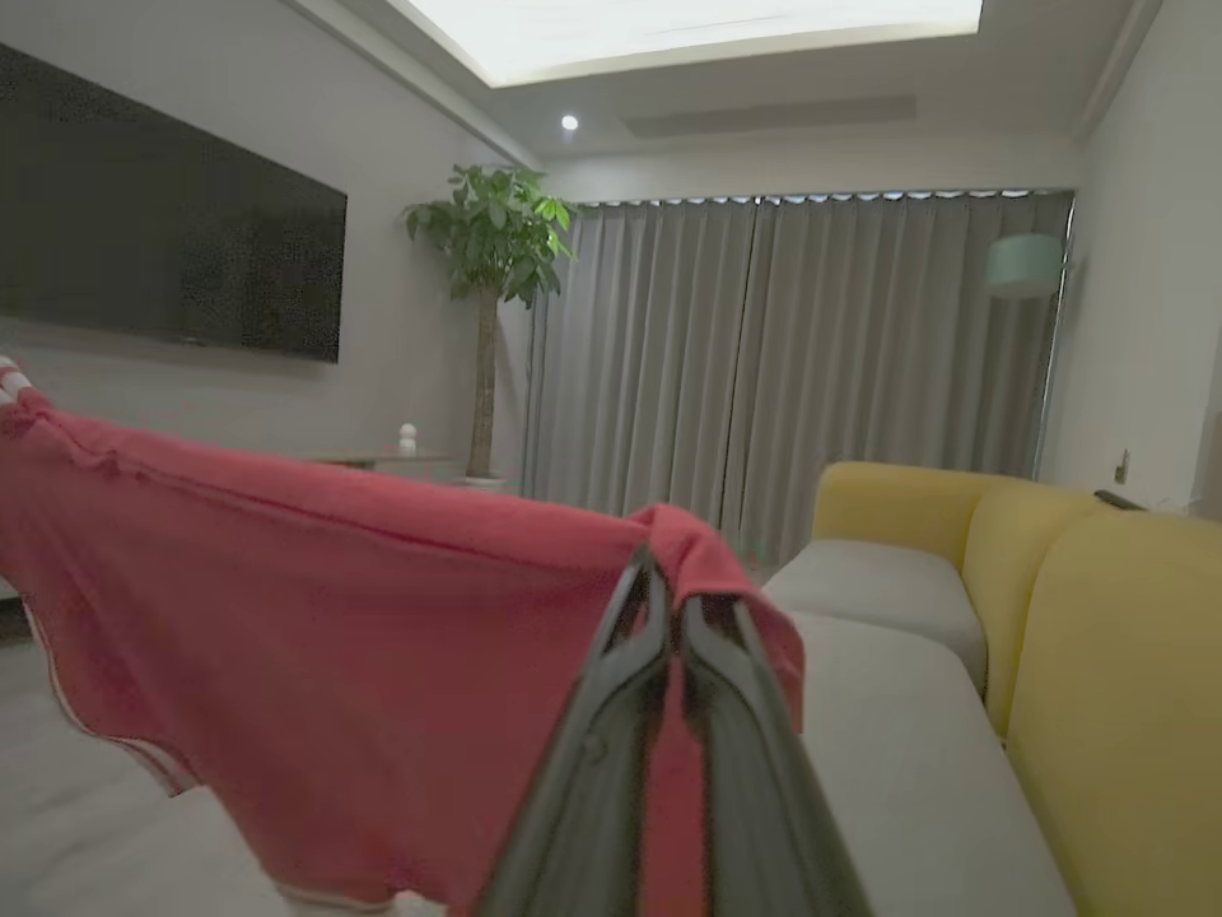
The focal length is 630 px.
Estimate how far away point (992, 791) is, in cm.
71.9
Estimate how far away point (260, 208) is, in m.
2.22
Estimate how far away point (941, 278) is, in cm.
313.2
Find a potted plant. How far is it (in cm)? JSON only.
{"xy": [491, 227], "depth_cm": 293.6}
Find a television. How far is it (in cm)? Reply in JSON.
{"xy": [140, 231], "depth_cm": 187.6}
